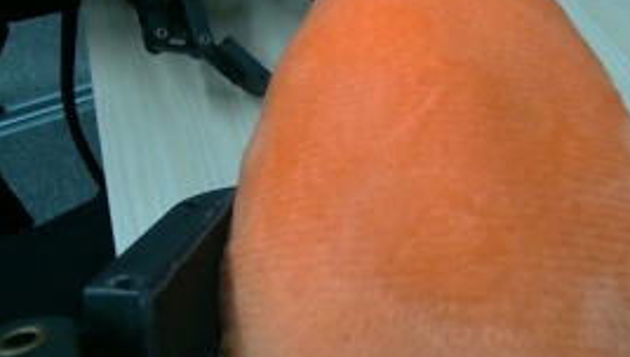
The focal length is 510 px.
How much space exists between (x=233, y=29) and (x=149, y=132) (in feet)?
0.311

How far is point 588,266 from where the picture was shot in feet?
0.192

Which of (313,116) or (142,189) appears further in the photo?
(142,189)

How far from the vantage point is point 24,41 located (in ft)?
4.879

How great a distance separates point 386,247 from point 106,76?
336mm

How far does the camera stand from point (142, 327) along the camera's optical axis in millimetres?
66

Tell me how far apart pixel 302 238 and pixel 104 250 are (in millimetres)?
364

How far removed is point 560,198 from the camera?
0.060m

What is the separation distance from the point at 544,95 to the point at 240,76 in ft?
0.824

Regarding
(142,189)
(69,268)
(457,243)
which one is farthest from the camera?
(69,268)

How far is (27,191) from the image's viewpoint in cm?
123.3

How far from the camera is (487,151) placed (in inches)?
2.41

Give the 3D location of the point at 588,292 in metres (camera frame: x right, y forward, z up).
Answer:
(0.033, 0.057, -0.014)

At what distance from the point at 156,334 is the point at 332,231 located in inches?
1.01

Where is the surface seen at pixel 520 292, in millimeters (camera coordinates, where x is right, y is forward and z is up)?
(24, 56, -13)

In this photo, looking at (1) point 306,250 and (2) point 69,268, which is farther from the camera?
(2) point 69,268

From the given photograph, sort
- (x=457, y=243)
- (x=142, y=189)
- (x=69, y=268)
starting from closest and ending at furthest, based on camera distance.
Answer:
(x=457, y=243), (x=142, y=189), (x=69, y=268)

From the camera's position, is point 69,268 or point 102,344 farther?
point 69,268

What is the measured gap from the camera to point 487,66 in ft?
0.214

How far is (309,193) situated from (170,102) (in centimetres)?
28.5

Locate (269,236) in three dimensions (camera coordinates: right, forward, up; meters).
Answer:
(-0.006, 0.070, -0.008)

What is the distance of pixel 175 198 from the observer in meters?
0.294

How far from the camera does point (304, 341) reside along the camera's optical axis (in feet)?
0.205
